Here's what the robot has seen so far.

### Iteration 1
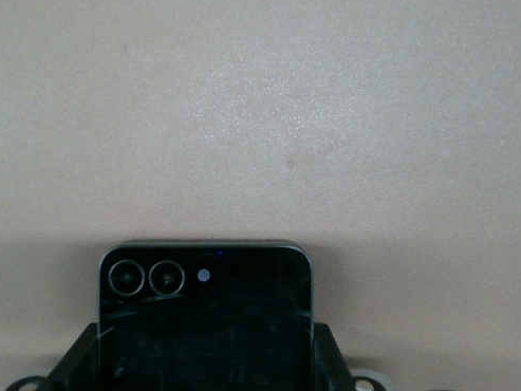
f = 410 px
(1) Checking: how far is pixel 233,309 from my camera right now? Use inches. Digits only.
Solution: 5.3

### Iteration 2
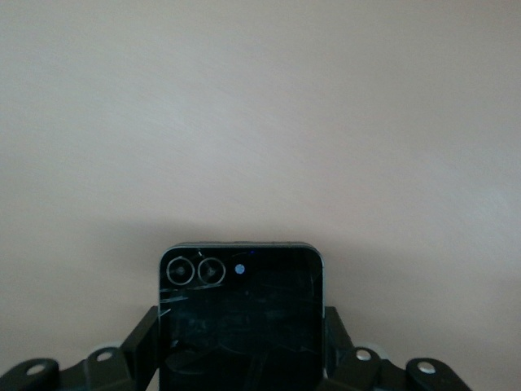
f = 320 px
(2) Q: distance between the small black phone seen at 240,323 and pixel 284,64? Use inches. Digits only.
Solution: 6.4
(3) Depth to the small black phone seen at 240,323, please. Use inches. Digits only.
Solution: 5.2

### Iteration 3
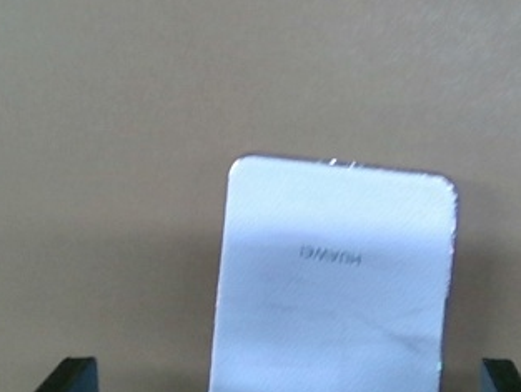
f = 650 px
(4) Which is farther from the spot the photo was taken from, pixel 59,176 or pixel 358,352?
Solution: pixel 59,176

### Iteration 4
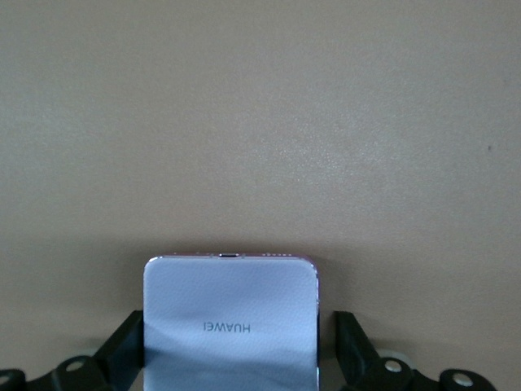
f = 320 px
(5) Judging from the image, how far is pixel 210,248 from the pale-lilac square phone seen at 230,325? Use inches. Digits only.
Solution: 1.4

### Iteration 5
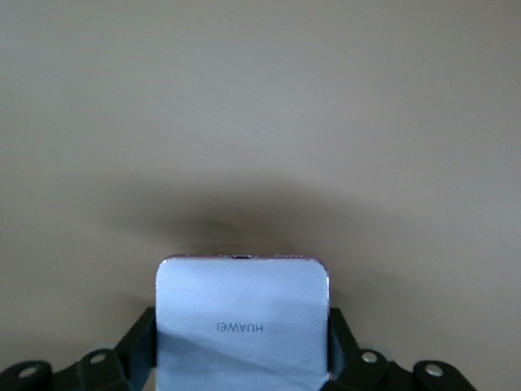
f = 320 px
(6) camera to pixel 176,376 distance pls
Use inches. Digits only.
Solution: 5.1
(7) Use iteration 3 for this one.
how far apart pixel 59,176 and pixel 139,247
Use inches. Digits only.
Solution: 1.5
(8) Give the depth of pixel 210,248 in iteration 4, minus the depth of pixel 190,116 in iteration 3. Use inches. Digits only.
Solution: -3.2
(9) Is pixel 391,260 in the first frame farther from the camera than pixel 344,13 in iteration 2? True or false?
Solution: False
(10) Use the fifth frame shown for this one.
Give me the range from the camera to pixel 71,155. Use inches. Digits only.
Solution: 7.1
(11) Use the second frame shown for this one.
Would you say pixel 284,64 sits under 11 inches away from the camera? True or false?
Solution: True
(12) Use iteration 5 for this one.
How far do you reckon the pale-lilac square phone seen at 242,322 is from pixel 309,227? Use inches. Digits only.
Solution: 2.9
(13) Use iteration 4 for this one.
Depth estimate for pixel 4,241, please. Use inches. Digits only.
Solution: 5.9
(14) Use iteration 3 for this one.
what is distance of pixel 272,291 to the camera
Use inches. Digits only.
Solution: 8.3
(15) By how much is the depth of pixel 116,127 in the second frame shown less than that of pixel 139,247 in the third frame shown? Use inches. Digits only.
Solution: 1.4
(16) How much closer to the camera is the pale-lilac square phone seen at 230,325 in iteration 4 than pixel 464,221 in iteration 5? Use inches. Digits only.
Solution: 2.4
